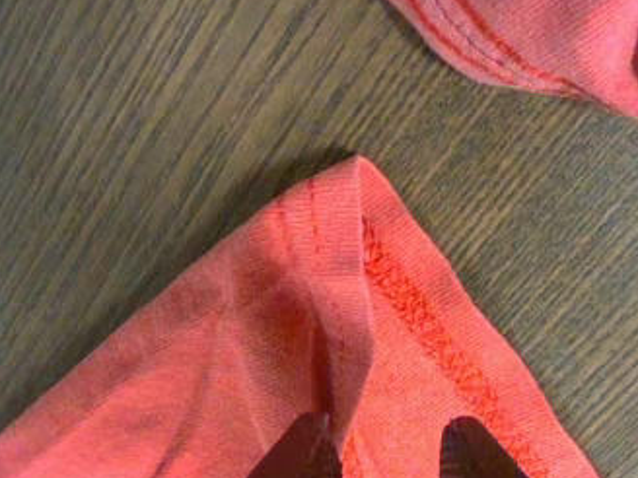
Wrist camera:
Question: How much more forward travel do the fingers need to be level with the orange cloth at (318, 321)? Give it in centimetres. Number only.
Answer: 3.0

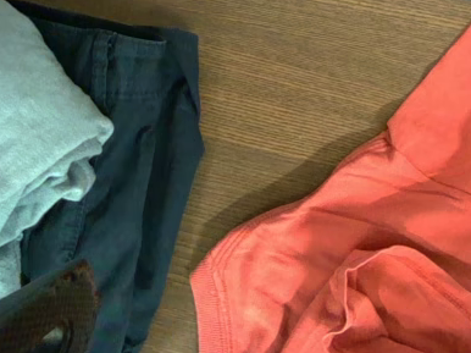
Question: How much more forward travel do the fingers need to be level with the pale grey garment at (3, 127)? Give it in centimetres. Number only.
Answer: 10.7

